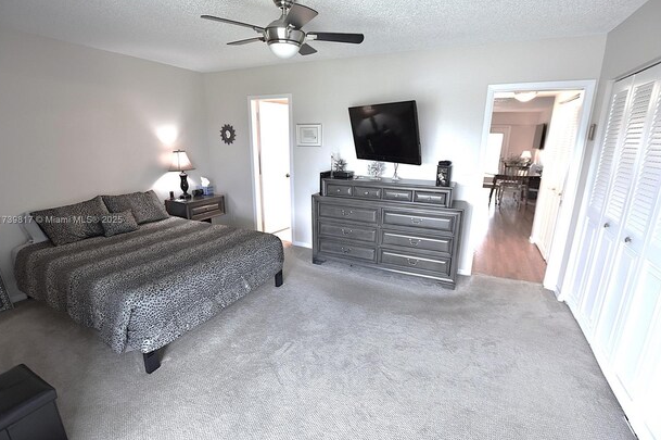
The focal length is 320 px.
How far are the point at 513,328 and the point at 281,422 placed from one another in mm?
2020

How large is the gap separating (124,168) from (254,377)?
123 inches

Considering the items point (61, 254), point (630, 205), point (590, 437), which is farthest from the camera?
point (61, 254)

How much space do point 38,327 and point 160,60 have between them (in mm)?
3167

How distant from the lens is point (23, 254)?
113 inches

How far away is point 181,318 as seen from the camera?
7.54ft

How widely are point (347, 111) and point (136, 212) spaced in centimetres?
274

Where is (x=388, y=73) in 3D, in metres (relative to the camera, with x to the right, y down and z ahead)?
(0.65, -1.65, 3.63)

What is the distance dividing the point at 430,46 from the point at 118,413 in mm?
3940

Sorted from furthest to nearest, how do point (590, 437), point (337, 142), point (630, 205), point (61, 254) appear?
1. point (337, 142)
2. point (61, 254)
3. point (630, 205)
4. point (590, 437)

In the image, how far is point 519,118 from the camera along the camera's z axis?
9261 mm

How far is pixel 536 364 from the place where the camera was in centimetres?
228

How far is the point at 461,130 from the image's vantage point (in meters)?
3.45

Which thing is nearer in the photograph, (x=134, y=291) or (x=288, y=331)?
(x=134, y=291)

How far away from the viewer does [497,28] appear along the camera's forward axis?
275cm

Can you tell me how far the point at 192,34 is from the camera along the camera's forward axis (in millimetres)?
2972

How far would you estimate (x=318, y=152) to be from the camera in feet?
13.9

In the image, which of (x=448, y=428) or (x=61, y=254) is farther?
(x=61, y=254)

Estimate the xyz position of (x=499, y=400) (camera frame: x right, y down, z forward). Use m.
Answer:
(1.04, 1.10, 1.97)

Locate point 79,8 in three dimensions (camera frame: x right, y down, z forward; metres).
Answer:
(-1.86, -1.57, 2.40)

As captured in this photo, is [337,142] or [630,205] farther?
[337,142]

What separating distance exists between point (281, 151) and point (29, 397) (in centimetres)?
427

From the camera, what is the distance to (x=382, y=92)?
3.70m
